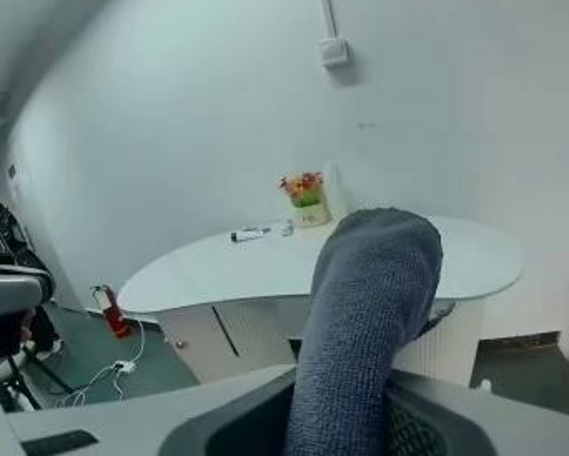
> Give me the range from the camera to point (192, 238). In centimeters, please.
133.9 centimeters.
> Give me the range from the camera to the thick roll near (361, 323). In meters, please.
0.081 meters.
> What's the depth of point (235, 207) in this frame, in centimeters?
115.5 centimeters.
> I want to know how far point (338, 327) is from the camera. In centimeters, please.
8.3 centimeters.
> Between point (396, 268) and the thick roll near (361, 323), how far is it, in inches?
1.1 inches.
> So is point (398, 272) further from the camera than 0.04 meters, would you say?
Yes.
